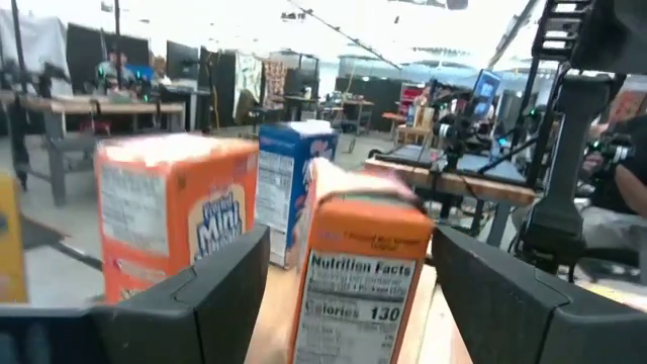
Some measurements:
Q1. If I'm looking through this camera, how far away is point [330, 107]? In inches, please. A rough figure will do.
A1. 234 inches

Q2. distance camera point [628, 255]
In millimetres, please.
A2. 1681 millimetres

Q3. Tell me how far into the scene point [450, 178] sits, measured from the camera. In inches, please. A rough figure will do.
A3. 60 inches

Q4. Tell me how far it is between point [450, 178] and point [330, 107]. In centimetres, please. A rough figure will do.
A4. 465 centimetres

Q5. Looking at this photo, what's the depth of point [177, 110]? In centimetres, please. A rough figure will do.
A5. 355 centimetres

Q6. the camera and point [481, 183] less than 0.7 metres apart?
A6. no

